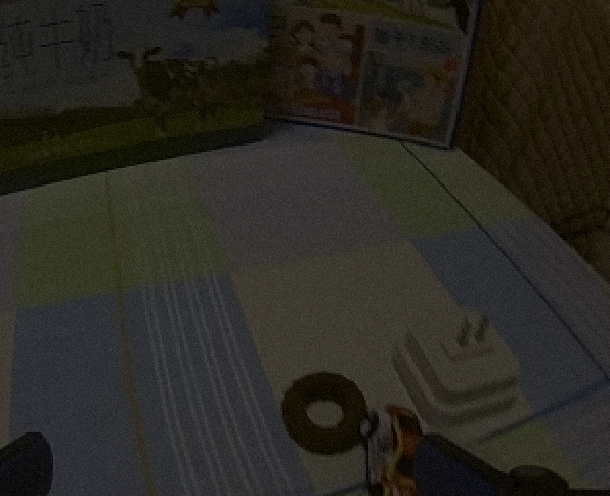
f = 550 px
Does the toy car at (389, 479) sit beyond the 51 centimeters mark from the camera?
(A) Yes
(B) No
(B)

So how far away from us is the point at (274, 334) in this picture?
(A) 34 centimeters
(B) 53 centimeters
(A)

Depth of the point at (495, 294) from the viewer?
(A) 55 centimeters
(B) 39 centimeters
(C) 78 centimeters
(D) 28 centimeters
(B)

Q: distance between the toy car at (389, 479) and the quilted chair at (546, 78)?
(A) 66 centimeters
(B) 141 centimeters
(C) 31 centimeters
(A)

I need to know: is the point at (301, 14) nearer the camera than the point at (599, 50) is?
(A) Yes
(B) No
(A)

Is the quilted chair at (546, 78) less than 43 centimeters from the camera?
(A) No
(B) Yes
(A)

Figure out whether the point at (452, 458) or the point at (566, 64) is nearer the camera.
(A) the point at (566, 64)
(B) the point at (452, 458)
(B)

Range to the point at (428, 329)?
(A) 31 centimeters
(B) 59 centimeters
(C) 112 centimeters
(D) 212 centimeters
(A)

